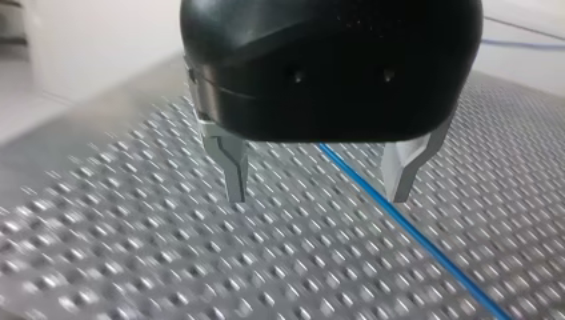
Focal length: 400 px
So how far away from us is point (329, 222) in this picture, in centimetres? 27.9 centimetres
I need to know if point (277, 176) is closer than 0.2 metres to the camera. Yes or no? no
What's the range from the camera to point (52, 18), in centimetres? 141.2 centimetres
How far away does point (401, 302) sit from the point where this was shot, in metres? 0.234 metres
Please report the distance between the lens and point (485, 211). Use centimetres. 33.5 centimetres
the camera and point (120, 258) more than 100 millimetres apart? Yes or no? yes
